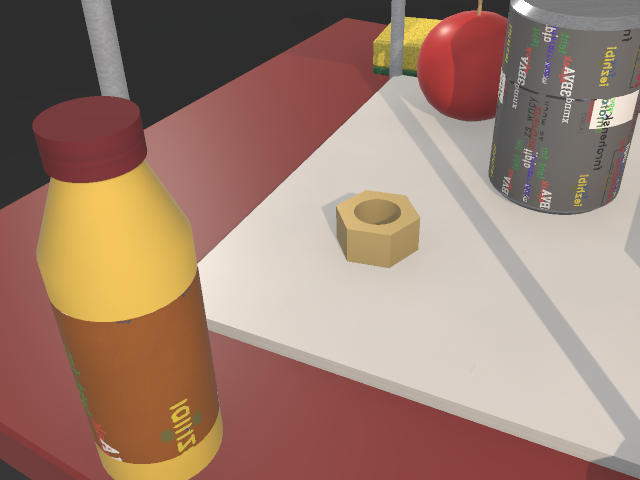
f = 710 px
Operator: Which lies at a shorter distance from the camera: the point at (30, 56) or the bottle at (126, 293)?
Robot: bottle at (126, 293)
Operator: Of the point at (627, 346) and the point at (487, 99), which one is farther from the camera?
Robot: point at (487, 99)
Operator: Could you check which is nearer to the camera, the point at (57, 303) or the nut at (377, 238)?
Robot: point at (57, 303)
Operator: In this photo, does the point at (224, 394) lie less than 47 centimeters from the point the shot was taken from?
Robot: Yes
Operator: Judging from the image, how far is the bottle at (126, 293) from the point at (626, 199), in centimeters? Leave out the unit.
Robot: 30.6
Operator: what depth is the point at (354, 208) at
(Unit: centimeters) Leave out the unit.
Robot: 36.7
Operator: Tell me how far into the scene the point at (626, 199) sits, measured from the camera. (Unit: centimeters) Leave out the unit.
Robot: 40.6
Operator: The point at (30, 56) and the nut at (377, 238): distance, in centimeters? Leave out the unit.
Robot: 322.1
